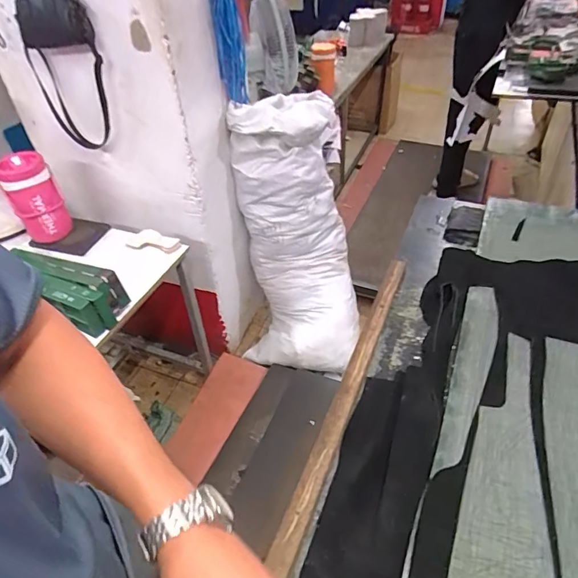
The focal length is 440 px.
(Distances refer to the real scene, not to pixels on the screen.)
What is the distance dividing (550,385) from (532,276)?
0.792 feet

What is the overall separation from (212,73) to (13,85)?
0.639 m

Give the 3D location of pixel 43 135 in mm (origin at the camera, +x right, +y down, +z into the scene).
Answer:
(-831, -520, 1506)

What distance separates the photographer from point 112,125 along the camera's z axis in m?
1.353

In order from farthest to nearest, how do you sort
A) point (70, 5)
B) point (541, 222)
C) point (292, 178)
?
point (292, 178)
point (70, 5)
point (541, 222)

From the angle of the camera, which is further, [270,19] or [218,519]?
[270,19]

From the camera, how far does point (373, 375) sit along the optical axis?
26.07 inches

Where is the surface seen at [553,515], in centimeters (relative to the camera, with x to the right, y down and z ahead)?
(28.7, 24.6, 48.3)

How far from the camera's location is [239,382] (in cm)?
177.3

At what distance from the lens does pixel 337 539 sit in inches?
19.40

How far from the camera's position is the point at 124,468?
35.7 centimetres

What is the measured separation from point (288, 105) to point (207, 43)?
393 mm

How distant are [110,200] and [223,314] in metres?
0.616

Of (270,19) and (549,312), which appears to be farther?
(270,19)

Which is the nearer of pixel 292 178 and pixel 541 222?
pixel 541 222

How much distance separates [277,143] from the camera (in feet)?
5.038

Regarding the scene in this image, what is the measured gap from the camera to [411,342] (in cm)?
70.3

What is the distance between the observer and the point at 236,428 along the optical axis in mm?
1647

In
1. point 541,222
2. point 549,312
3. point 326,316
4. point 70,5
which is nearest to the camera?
point 549,312

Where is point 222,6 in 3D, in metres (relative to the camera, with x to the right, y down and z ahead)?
(-0.194, -0.816, 1.285)

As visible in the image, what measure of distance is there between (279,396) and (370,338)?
1.100 metres

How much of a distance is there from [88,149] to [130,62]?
353 mm

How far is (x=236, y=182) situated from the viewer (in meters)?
1.619
